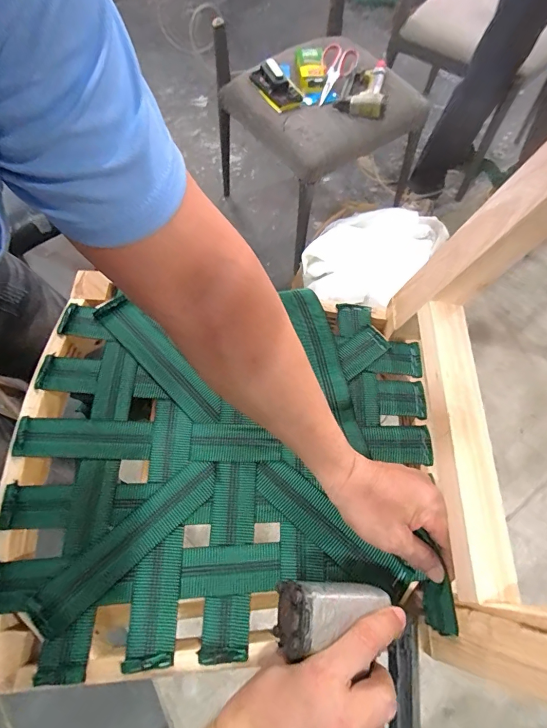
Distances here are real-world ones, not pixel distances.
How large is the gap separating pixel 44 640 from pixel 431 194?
158.8 cm

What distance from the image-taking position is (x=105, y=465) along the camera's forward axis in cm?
44.1

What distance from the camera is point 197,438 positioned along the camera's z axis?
45.7 centimetres

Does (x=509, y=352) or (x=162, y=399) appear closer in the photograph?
(x=162, y=399)

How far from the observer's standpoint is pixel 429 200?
4.764 feet

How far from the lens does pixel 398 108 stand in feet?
3.778

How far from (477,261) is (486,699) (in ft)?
3.446

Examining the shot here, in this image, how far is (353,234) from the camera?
49.61 inches

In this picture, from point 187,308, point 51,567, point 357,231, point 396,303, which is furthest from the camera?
point 357,231

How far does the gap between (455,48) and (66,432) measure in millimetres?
1513

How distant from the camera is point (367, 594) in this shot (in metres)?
0.333

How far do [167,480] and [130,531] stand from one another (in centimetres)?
6.1

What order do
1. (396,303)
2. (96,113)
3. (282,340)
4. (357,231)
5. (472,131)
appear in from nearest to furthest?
(96,113)
(282,340)
(396,303)
(357,231)
(472,131)

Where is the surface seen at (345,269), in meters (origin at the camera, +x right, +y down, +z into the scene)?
(0.225, -0.298, 1.248)

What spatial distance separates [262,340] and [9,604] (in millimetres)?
359

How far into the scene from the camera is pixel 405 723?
0.332 m

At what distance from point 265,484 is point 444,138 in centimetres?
173.0

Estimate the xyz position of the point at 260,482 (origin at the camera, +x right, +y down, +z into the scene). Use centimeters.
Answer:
(-1.4, 13.2, 44.0)

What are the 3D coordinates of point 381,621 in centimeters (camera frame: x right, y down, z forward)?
(8.5, 20.2, 31.2)

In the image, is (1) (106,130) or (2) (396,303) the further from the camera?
(2) (396,303)

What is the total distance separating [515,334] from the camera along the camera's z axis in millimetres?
1326

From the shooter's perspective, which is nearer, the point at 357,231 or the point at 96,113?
the point at 96,113

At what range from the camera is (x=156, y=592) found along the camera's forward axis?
393 millimetres
